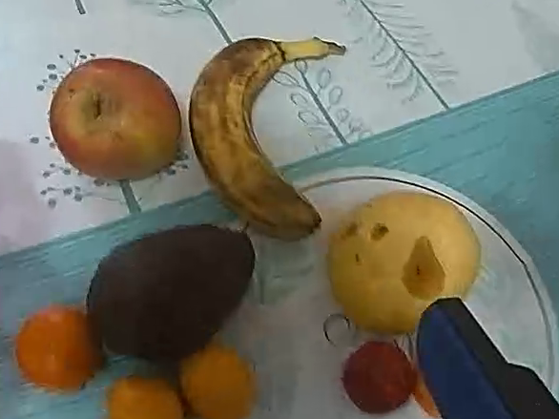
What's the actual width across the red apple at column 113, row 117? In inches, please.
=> 2.6 inches
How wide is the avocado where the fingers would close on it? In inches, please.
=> 2.9 inches
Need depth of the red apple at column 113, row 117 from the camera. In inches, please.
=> 11.1 inches
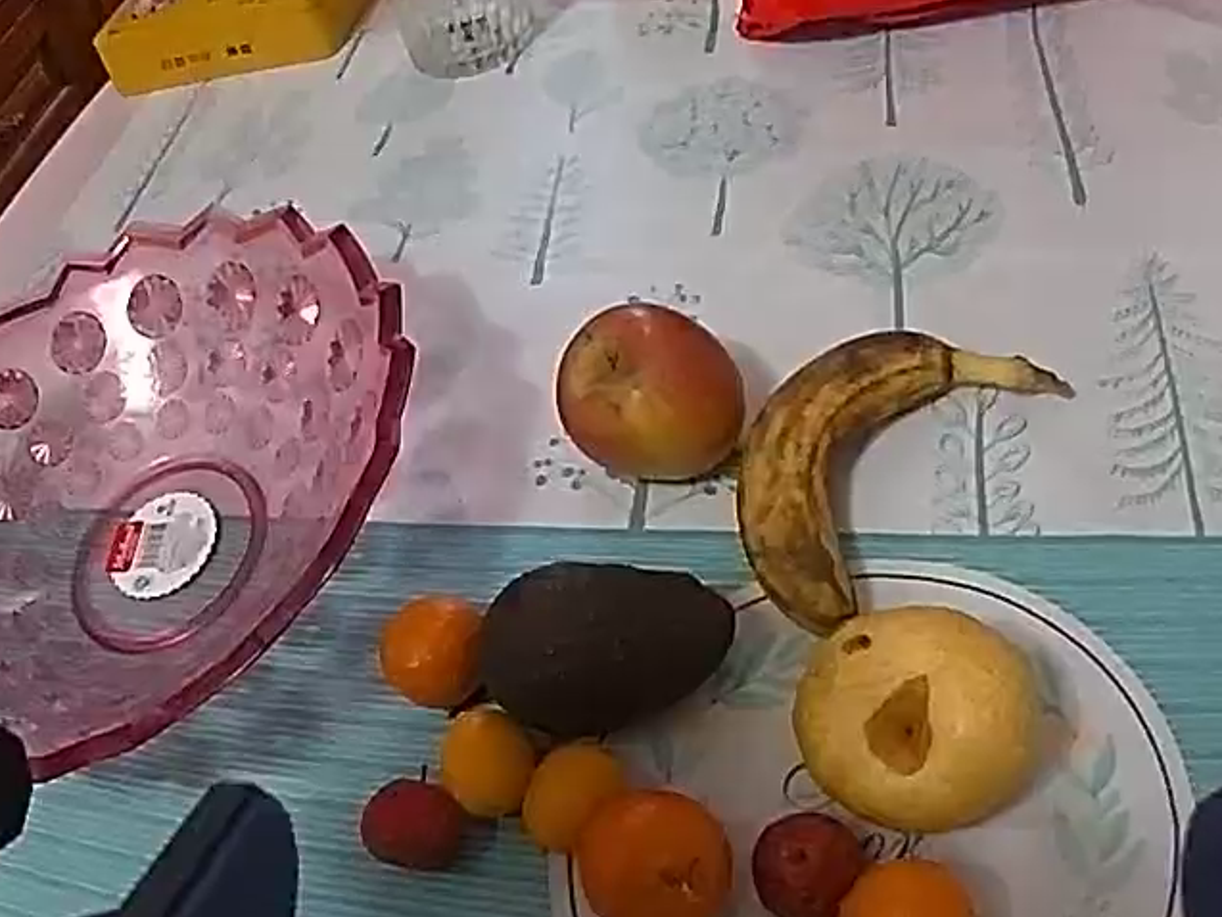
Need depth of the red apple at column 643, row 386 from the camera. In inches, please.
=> 16.1 inches
